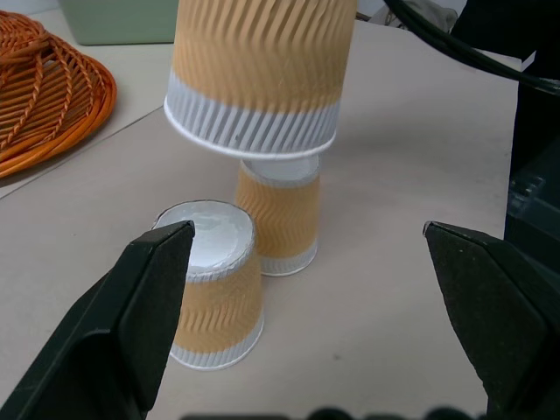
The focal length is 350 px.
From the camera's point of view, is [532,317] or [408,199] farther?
[408,199]

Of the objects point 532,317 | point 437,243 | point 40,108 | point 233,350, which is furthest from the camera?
point 40,108

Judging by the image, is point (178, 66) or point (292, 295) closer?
point (178, 66)

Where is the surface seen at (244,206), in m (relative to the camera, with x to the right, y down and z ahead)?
(-0.024, -0.003, 0.228)

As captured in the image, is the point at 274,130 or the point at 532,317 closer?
the point at 532,317

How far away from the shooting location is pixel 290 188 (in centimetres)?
21.0

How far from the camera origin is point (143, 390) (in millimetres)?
66

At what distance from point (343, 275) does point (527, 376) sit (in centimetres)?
19.8

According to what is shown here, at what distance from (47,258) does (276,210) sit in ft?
0.564

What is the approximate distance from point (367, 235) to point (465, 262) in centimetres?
20.9

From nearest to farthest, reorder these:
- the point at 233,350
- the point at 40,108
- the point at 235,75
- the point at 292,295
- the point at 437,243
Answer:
the point at 437,243 < the point at 235,75 < the point at 233,350 < the point at 292,295 < the point at 40,108

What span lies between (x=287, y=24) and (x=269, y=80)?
18 millimetres

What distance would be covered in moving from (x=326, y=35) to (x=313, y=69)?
1.2 cm

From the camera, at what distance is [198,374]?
7.90 inches

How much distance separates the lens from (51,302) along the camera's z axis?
0.731ft

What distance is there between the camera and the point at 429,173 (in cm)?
35.8

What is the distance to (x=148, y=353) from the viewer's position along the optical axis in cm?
6.8

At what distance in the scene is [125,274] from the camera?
0.223 feet

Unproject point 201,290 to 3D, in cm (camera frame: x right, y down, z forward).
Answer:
(-3.6, 3.7, 15.9)

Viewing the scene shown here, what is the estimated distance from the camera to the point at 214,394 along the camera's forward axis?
0.634 ft

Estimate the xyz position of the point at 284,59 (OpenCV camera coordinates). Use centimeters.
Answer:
(0.1, -5.0, 11.4)

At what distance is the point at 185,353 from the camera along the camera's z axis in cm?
19.4

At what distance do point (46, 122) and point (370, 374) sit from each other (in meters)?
0.336
